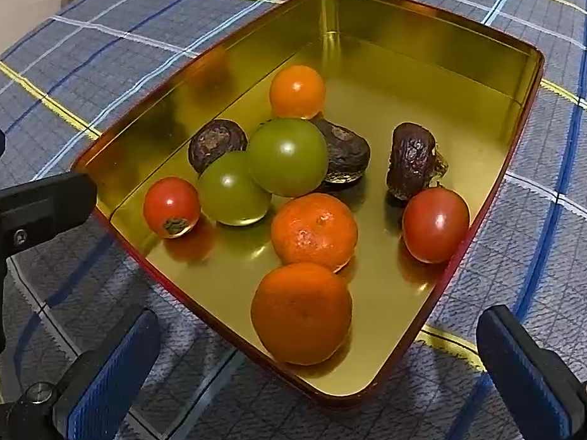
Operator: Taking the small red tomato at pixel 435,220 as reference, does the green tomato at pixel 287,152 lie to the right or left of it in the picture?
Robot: left
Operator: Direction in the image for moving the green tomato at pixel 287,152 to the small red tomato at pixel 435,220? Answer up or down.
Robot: down
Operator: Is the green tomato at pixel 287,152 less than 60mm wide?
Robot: yes
